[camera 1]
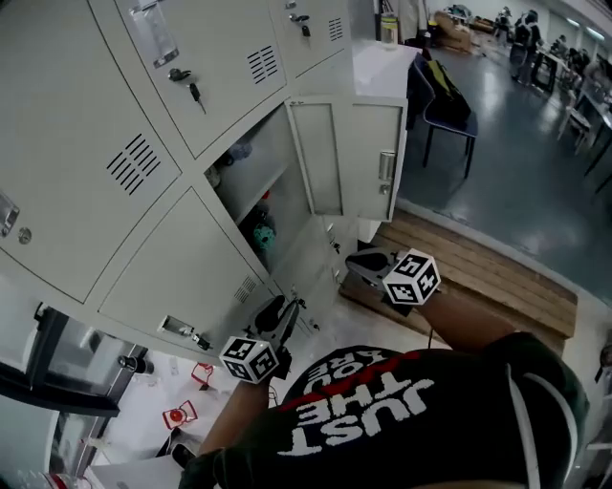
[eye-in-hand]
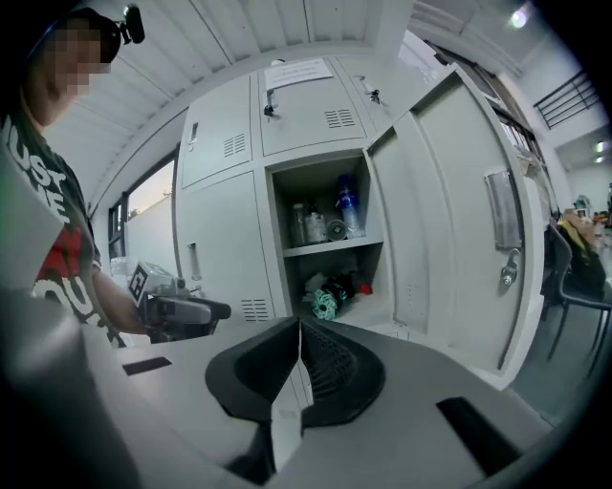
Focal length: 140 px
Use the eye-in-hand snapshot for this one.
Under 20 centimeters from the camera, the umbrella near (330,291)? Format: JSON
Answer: {"estimate": false}
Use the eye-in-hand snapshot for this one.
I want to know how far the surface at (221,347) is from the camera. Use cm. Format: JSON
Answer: {"estimate_cm": 5.8}
